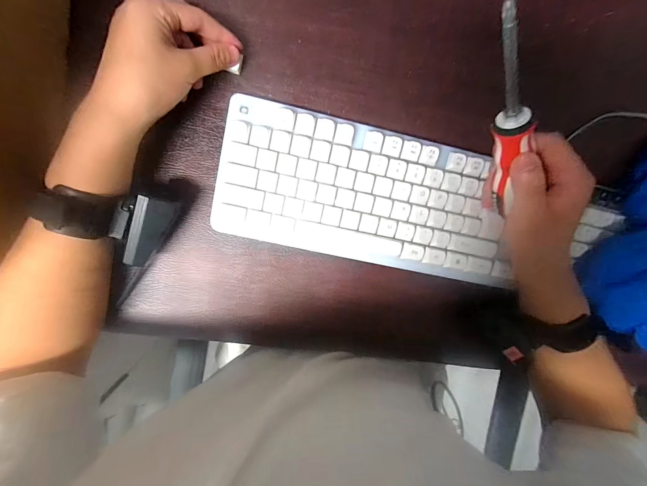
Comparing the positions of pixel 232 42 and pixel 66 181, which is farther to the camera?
pixel 232 42

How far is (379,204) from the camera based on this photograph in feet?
0.975

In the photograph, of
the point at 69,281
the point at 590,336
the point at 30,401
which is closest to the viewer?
the point at 30,401

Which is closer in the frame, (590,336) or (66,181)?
(66,181)

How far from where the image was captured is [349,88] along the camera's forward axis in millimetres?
302

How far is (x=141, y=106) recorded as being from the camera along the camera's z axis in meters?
0.218

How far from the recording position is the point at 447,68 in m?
0.300

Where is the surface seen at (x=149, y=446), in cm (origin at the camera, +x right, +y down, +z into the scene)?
(-11.0, 12.9, 19.4)

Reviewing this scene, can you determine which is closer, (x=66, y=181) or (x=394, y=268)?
(x=66, y=181)

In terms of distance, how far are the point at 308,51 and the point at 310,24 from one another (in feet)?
0.078

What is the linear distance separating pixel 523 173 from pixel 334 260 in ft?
0.582

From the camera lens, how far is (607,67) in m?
0.383

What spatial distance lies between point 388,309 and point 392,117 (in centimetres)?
20.2

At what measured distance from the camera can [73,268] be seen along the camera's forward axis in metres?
0.241

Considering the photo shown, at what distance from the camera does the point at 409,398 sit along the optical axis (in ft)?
0.918

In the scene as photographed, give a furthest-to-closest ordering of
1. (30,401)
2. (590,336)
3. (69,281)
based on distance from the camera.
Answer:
(590,336)
(69,281)
(30,401)

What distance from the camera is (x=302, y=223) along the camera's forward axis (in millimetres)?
295

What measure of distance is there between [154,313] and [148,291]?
23 millimetres

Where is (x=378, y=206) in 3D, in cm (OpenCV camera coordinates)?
(5.4, -3.6, 29.7)

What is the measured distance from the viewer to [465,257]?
0.309 m

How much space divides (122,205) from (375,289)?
248mm

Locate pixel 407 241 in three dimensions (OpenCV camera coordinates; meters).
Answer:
(0.084, -0.001, 0.304)

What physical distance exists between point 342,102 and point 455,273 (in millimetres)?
207
